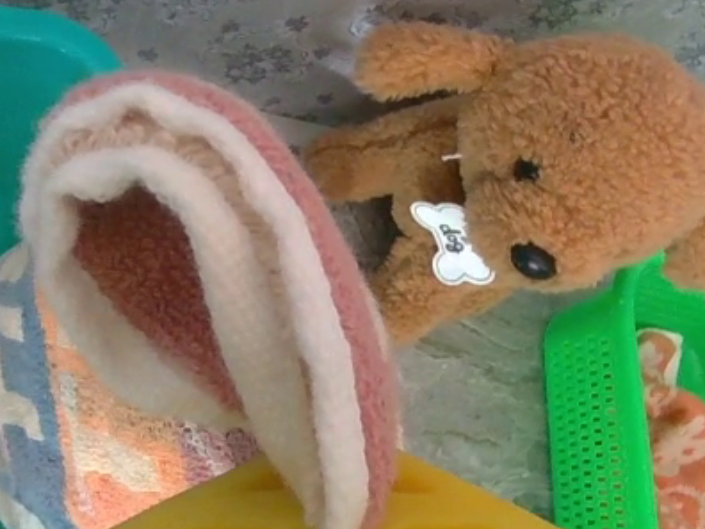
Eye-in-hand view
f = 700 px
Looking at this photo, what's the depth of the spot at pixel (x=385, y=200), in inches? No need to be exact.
Approximately 18 in.
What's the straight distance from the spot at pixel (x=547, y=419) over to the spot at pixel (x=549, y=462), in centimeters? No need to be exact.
Approximately 3 cm.
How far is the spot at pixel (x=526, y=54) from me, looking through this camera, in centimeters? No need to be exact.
Approximately 30 cm.
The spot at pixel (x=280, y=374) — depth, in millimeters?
Approximately 69 mm.
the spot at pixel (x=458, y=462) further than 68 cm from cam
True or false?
False.
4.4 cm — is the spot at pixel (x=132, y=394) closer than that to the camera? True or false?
False.
